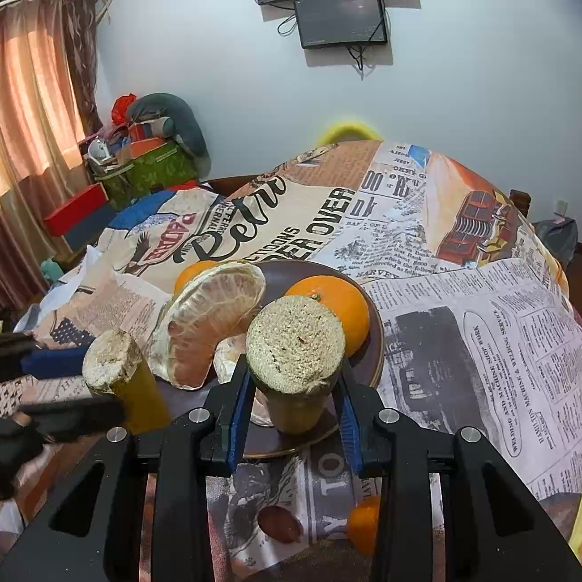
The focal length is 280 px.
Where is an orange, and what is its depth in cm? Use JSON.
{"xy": [337, 293], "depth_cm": 18.6}
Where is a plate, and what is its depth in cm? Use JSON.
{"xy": [265, 441], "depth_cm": 16.0}
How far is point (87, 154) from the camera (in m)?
1.295
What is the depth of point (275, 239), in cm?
39.6
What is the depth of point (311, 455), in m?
0.154
